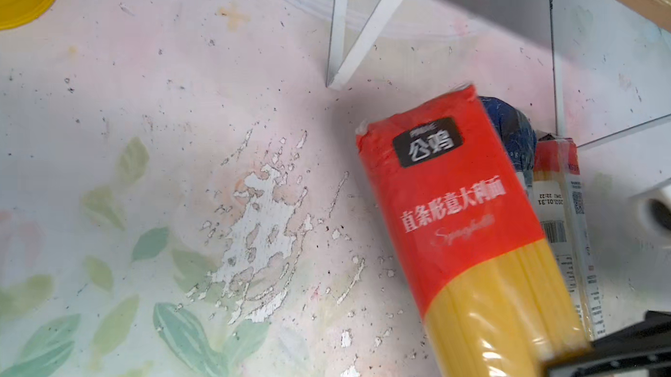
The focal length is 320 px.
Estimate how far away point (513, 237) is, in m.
0.181
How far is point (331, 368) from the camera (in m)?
0.248
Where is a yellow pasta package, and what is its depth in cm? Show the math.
Position in the image: (500, 320)
Opposite edges: (425, 329), (560, 275)
Span in pixels = √((560 - 425)² + (329 - 275)²) = 145 px
Physical span ≈ 8.1 cm
Depth = focal length × physical span / span in pixels = 320 × 8.1 / 145 = 17.9 cm
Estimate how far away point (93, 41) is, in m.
0.219
